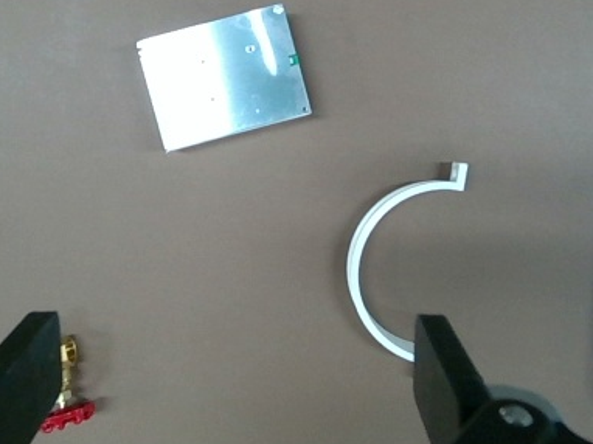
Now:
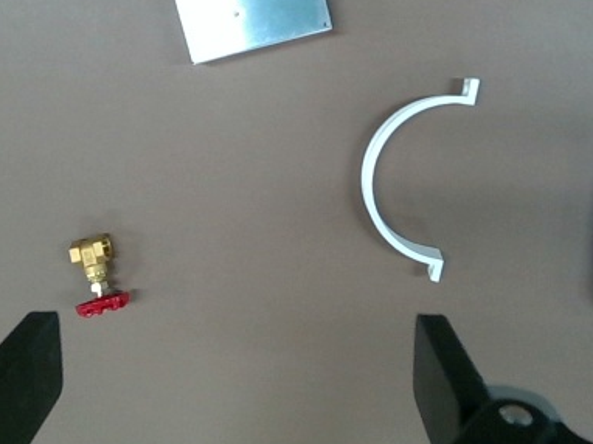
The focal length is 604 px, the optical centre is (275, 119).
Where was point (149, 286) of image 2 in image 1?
[118, 393]
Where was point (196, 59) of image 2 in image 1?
[169, 146]
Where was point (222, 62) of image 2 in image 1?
[197, 149]
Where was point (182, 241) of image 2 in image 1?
[154, 342]
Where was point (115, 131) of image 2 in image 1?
[83, 222]
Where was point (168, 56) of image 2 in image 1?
[140, 143]
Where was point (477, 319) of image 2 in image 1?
hidden
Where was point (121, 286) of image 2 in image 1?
[87, 394]
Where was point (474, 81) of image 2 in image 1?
[462, 165]
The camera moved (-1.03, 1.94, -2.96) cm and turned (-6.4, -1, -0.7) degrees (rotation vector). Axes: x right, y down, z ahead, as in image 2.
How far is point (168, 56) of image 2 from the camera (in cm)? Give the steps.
In image 1: (140, 143)
Lens distortion: small
Corrected for the turn = (140, 143) rotated by (6.4, 1, 0.7) degrees = (151, 74)
Disparity in y = 74 - 56 = 18 px
Pixels from centre = 74 - 119 = -45 px
Depth = (focal length * move down - pixels from centre * move ahead) / disparity = (604 * 1.94 - (-45) * (-2.96)) / 18 = (1171.76 - 133.2) / 18 = 1038.56 / 18 = 57.7 cm
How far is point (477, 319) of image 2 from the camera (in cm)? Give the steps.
In image 1: hidden, so can't triangulate
Depth ~ 61.3 cm
